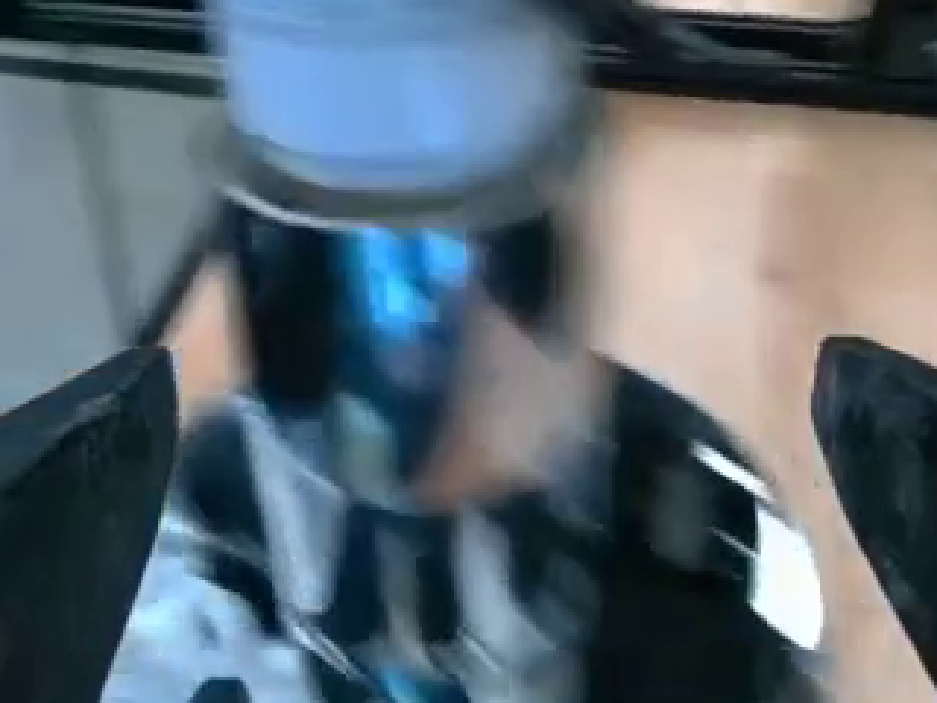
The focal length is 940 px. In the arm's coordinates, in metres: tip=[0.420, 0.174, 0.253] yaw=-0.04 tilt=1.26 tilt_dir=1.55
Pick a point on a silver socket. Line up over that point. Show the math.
Silver socket: pixel (393, 347)
Going straight down, the gripper lands at: (501, 394)
Error right in the picture ≈ -0.012 m
Error up in the picture ≈ -0.008 m (measured parallel to the ground, though from here the point appears above the landing spot)
Picture right, in the arm's axes = (cos(yaw), sin(yaw)) = (cos(-0.04), sin(-0.04)) = (0.999, -0.040)
Picture up, in the arm's axes = (-sin(yaw), cos(yaw)) = (0.040, 0.999)
Move = error right × picture right + error up × picture up = -0.012 × (0.999, -0.040) + (-0.008) × (0.040, 0.999) = (-0.012, -0.008) m
Target = tip + move = (0.420, 0.174) + (-0.012, -0.008) = (0.408, 0.166) m
Length of the move = √((-0.012)² + (-0.008)²) = 0.014 m
Lined up before the move (within 0.02 m)? 0.014 < 0.02, so yes
